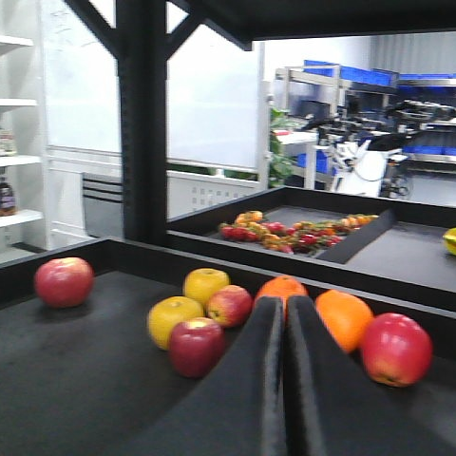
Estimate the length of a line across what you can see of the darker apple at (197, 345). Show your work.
Physical span ≈ 7.9 cm
Edges: (197, 317), (197, 377)
Span in pixels = 377 - 317 = 60 px
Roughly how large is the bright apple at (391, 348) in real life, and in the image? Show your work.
Physical span ≈ 9.2 cm
Edges: (362, 339), (430, 361)
Span in pixels = √((430 - 362)² + (361 - 339)²) = 71 px
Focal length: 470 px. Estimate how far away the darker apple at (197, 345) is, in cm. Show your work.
Distance = focal length · physical span / span in pixels = 470 · 7.9 / 60 = 61.9 cm
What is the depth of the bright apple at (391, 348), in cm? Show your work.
Distance = focal length · physical span / span in pixels = 470 · 9.2 / 71 = 60.9 cm
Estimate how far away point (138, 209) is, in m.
1.035
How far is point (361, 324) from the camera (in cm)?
68.3
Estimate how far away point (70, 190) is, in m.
2.201
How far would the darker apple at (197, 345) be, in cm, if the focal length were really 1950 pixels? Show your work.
Distance = focal length · physical span / span in pixels = 1950 · 7.9 / 60 = 256.8 cm
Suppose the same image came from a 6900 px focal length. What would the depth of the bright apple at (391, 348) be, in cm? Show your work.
Distance = focal length · physical span / span in pixels = 6900 · 9.2 / 71 = 894.1 cm
